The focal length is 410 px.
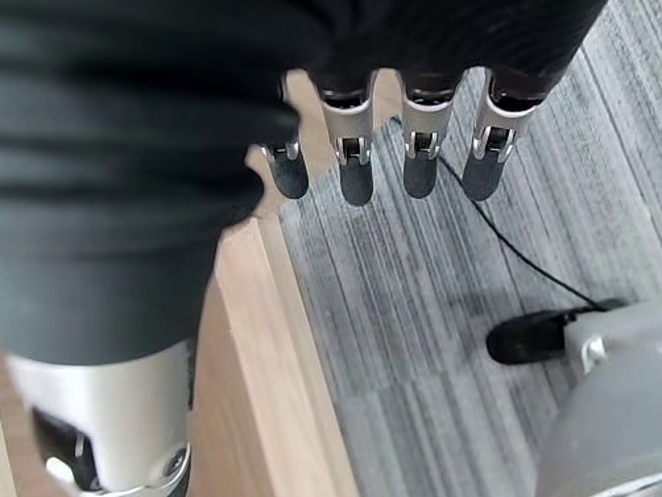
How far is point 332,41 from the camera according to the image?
66 millimetres

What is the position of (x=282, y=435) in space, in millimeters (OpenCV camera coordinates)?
(-75, 291, 622)

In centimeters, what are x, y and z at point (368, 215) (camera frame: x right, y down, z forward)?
(6.2, -5.3, 67.9)

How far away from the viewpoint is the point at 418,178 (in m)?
0.193

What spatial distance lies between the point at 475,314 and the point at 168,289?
590mm

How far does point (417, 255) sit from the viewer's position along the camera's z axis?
0.639 meters

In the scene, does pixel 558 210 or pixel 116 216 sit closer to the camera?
pixel 116 216

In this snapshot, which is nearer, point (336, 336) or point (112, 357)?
point (112, 357)

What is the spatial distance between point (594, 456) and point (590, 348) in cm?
19.5

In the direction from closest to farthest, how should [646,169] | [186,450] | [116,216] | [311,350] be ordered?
[116,216] → [186,450] → [646,169] → [311,350]

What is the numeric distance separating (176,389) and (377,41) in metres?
0.070

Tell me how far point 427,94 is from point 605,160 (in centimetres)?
52.9

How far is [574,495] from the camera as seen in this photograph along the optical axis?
138 millimetres

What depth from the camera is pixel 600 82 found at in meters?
0.559

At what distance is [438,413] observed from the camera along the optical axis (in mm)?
603

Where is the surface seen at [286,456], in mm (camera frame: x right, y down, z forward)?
(-68, 323, 616)

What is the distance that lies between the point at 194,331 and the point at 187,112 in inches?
1.58

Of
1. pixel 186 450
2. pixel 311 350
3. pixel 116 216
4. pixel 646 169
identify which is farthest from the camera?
pixel 311 350

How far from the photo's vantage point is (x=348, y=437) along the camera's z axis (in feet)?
2.158

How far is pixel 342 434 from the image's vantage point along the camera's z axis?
2.170 feet

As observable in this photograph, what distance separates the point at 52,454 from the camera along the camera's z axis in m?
0.069

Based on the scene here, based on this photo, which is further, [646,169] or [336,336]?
[336,336]

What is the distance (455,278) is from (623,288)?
209 mm
